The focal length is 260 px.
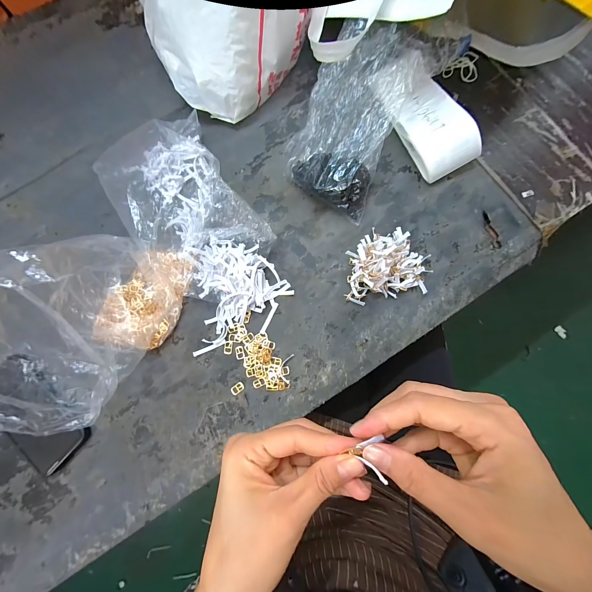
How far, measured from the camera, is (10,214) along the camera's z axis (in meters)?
0.420

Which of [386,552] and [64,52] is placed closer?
[386,552]

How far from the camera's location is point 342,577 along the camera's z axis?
0.269 meters

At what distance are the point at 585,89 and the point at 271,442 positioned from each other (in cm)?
69.2

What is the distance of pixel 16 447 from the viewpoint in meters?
0.360

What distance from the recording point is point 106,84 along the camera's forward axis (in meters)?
0.471

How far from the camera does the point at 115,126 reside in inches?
17.93

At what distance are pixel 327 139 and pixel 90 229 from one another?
399 mm

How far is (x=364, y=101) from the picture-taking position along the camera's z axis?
353 millimetres

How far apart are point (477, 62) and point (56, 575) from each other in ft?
3.188

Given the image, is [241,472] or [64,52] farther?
[64,52]

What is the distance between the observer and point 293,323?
0.380 m

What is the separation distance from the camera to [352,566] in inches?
10.83

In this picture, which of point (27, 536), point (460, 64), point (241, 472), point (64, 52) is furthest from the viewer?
point (64, 52)

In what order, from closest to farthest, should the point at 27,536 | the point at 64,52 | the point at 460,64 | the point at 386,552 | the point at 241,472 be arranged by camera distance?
the point at 241,472 < the point at 386,552 < the point at 27,536 < the point at 460,64 < the point at 64,52

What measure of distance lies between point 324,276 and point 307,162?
17.0 centimetres

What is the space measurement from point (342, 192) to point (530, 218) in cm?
27.4

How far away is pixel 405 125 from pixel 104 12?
2.006 ft

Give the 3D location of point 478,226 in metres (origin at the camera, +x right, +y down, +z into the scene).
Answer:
(0.276, -0.105, 0.390)

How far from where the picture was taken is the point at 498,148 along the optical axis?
39.7cm

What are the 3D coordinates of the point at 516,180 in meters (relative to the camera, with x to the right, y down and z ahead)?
(0.327, -0.171, 0.382)

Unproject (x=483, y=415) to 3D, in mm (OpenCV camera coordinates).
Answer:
(98, 62, 135)
